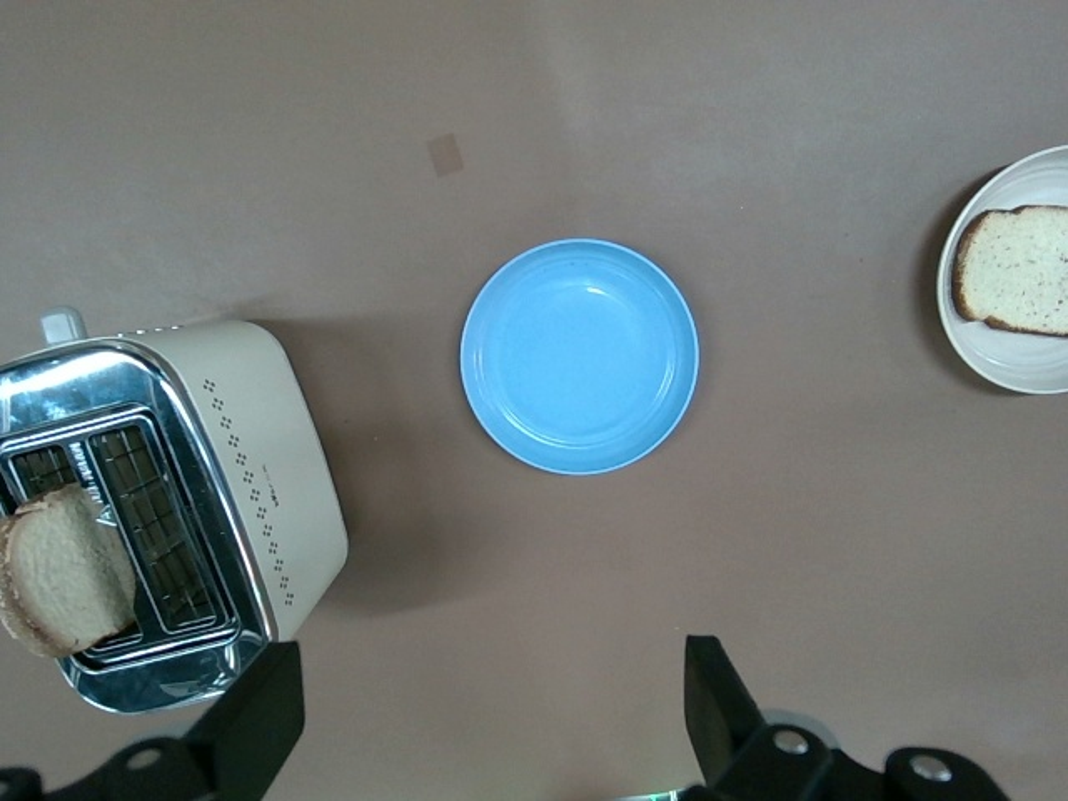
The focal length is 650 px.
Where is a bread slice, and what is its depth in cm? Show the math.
Position in the image: (69, 584)
Endpoints: (23, 505), (93, 644)
Apparent size = √((93 - 23)² + (644 - 505)²) = 156 px
Real size ≈ 9.7 cm
Depth = focal length · real size / apparent size = 650 · 9.7 / 156 = 40.4 cm
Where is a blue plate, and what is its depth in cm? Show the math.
Position in the image: (579, 354)
Endpoints: (461, 356), (698, 356)
Apparent size = 698 - 461 = 237 px
Real size ≈ 19.9 cm
Depth = focal length · real size / apparent size = 650 · 19.9 / 237 = 54.6 cm
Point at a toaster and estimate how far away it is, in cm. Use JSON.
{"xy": [184, 426], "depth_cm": 39.4}
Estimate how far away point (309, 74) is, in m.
0.52
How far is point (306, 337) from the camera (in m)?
0.56
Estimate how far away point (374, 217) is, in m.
0.54
